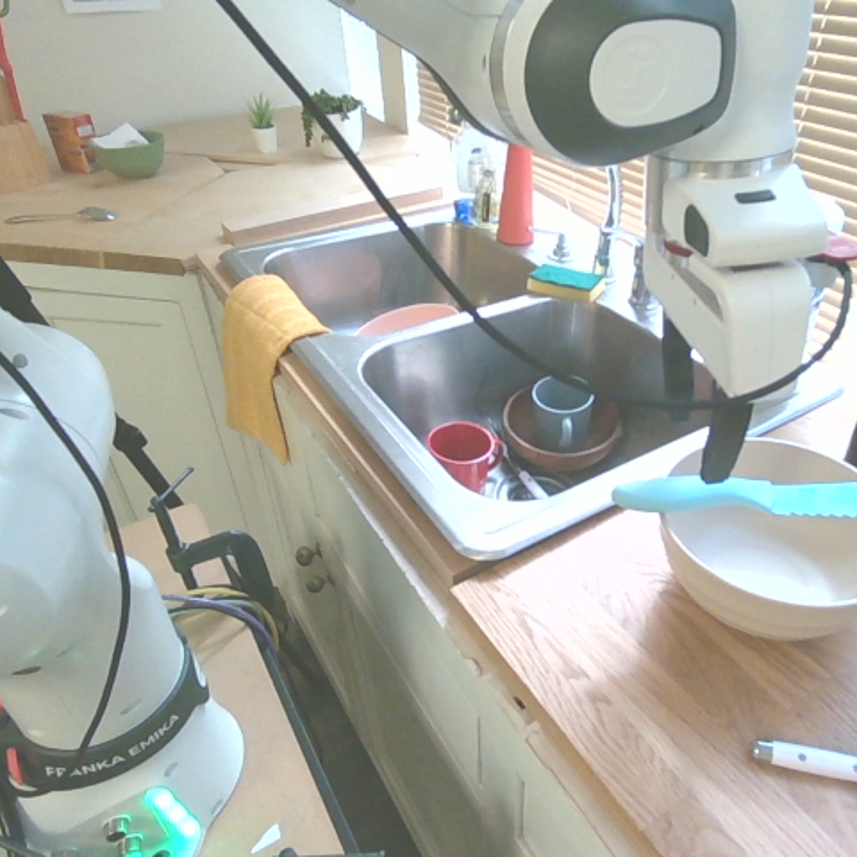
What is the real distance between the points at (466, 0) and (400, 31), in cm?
4.1
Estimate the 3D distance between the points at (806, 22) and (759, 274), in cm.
12.7
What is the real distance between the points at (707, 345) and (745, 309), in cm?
5.8
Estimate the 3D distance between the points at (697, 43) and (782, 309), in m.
0.138
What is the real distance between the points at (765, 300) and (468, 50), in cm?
21.4
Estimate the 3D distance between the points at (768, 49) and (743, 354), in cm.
15.3
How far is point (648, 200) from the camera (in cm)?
42.8
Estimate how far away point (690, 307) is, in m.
0.455
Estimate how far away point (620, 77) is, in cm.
32.2
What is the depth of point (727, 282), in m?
0.372
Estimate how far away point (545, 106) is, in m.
0.331
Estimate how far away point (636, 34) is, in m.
0.314
